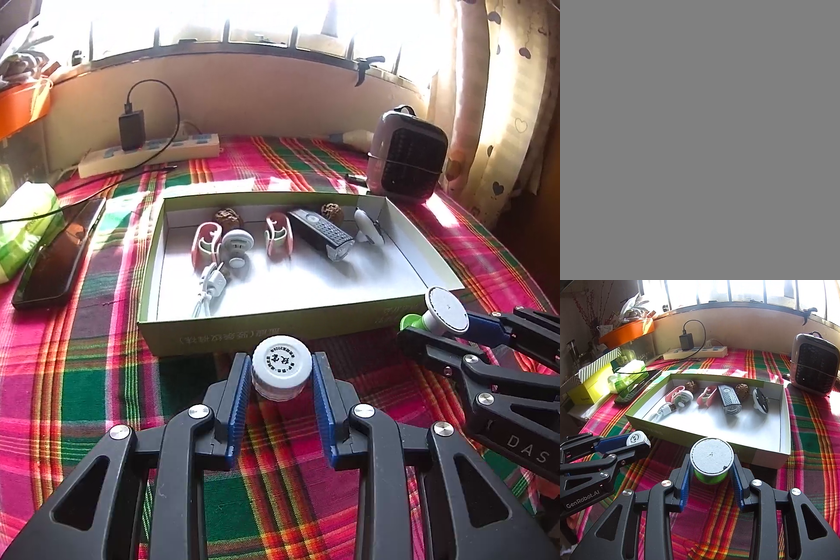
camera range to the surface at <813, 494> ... 0.10 m
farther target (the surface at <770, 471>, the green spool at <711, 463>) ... the surface at <770, 471>
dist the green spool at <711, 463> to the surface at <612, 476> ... 0.08 m
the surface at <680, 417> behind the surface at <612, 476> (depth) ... 0.14 m
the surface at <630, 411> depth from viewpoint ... 0.20 m
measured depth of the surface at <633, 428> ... 0.22 m
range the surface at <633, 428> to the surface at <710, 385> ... 0.17 m
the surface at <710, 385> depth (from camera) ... 0.27 m
